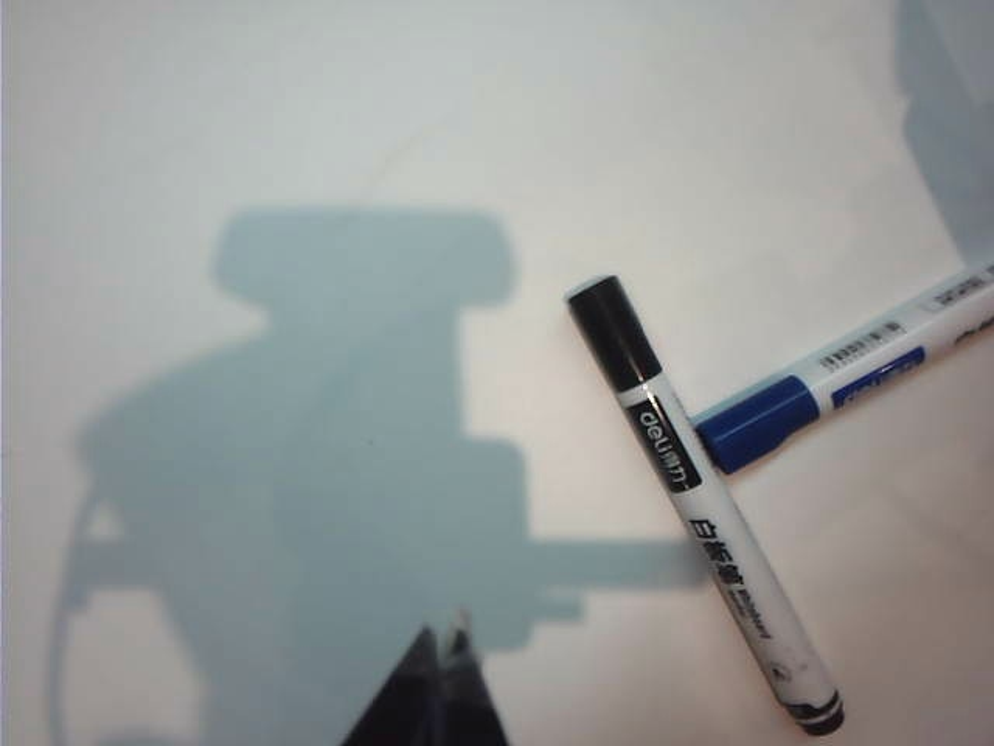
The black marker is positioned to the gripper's right.
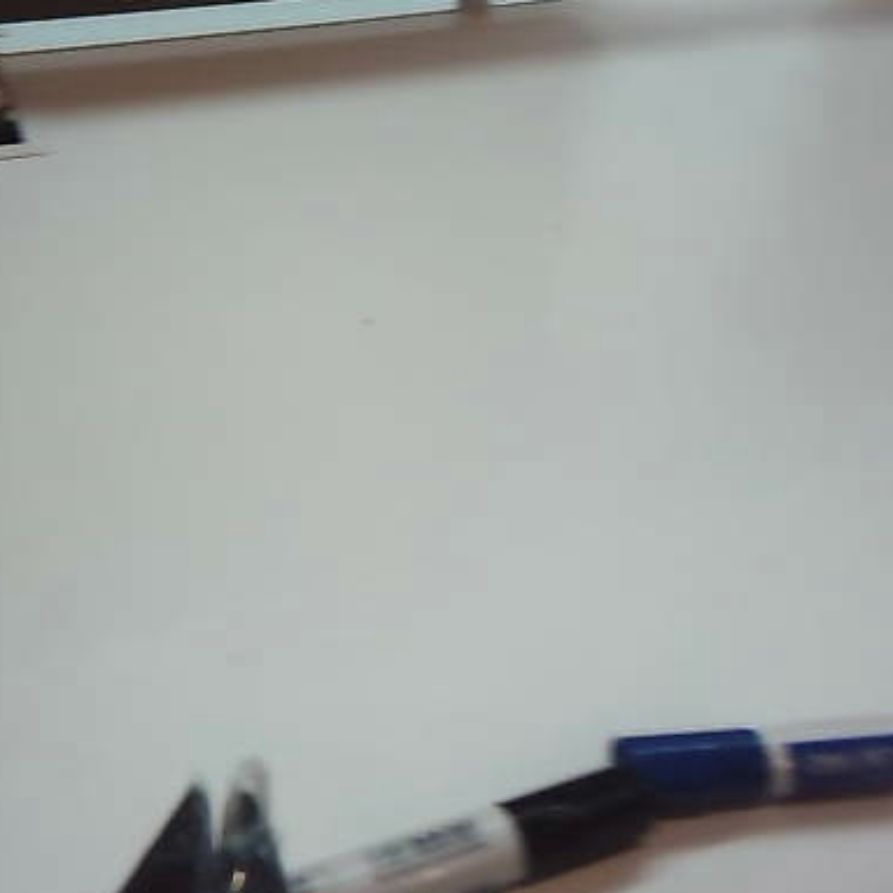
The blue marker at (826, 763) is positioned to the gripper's right.
